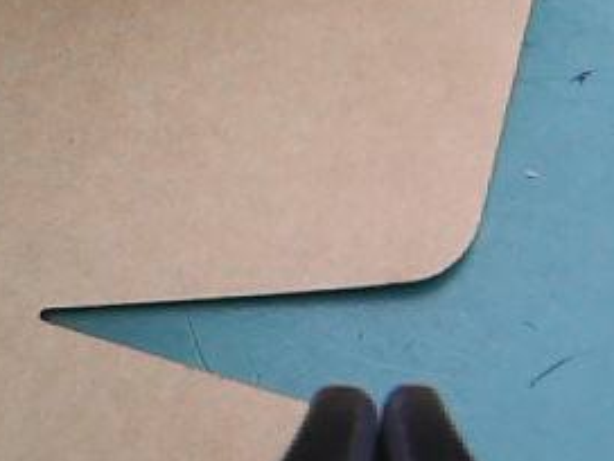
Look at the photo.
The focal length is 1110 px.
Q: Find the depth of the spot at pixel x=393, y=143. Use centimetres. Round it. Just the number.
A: 29
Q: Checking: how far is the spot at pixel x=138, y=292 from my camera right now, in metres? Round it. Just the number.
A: 0.28
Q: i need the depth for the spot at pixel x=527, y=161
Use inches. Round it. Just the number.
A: 11
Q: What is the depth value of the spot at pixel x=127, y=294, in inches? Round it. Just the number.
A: 11
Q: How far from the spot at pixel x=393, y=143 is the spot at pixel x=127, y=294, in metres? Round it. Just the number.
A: 0.08
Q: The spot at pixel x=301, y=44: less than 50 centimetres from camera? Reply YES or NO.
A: YES
